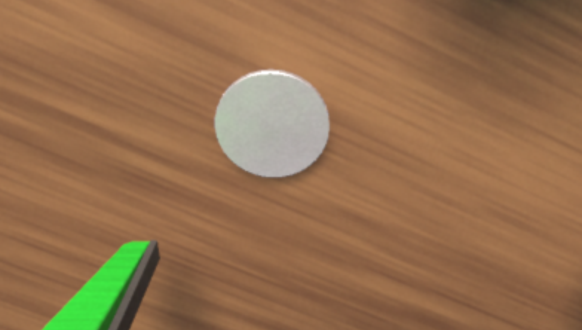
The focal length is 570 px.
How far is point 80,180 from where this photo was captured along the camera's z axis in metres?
0.128

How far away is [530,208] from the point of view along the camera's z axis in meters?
0.126

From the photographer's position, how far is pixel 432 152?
12.1 cm

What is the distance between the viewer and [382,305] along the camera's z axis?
0.141 m

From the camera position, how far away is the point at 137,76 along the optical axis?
0.116m

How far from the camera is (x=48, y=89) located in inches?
4.66

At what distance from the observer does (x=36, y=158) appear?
126 mm

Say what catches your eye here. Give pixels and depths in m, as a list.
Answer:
- coin (272,124): 0.117 m
